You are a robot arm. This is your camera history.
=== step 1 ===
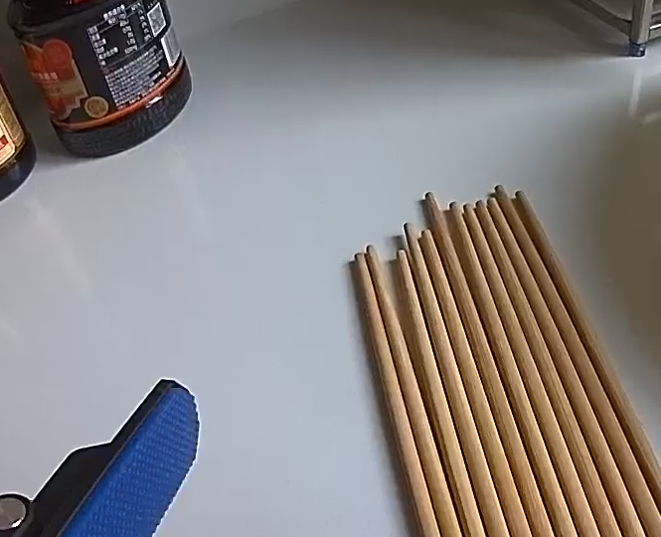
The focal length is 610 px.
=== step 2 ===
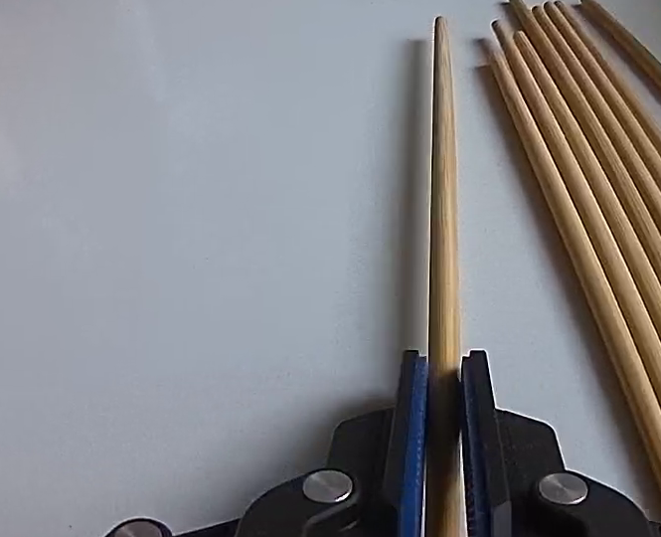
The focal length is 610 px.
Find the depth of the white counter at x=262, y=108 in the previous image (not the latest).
37.3 centimeters

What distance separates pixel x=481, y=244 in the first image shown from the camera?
26.6 centimeters

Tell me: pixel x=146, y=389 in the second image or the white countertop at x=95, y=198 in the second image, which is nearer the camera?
Pixel x=146, y=389 in the second image

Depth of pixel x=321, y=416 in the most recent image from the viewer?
13.5 centimeters

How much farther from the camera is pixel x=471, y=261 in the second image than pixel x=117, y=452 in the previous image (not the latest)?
6.0 centimeters

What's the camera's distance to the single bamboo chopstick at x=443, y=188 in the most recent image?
15.5 centimeters

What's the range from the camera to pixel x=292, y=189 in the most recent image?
16.8 centimeters

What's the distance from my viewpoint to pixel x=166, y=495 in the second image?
12.8 centimeters

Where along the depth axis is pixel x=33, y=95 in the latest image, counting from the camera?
19.9 centimeters

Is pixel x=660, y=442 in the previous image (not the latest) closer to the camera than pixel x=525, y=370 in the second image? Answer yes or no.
No

